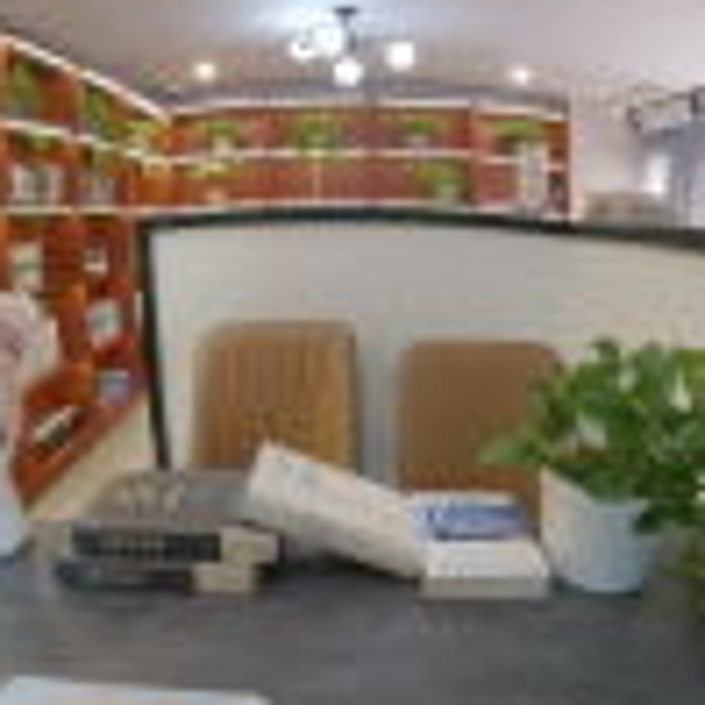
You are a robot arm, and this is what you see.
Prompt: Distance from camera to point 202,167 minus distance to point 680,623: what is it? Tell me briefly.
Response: The depth of point 202,167 exceeds that of point 680,623 by 4.20 m.

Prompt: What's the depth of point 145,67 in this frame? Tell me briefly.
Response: Along the camera's viewing axis, point 145,67 is 3.77 m out.

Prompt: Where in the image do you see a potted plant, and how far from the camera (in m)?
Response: 658,459, 0.51 m

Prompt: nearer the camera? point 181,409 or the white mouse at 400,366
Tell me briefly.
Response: I'd need a view that shows the white mouse, and this one doesn't.

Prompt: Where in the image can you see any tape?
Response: I can't spot any tape.

